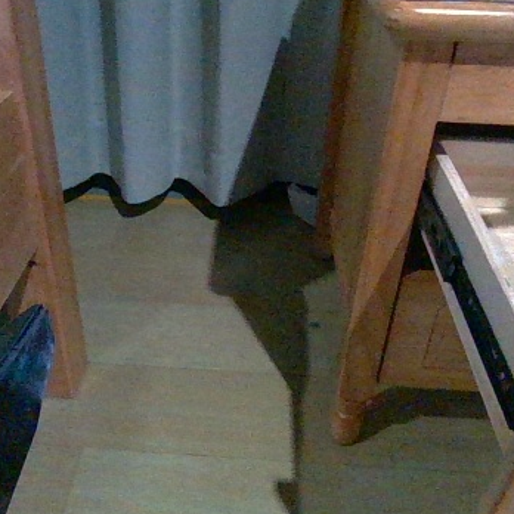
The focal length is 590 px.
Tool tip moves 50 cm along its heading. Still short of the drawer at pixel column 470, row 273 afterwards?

no

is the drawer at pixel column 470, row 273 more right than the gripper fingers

yes

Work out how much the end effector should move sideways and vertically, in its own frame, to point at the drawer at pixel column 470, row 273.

right: 13.9 cm, down: 14.8 cm

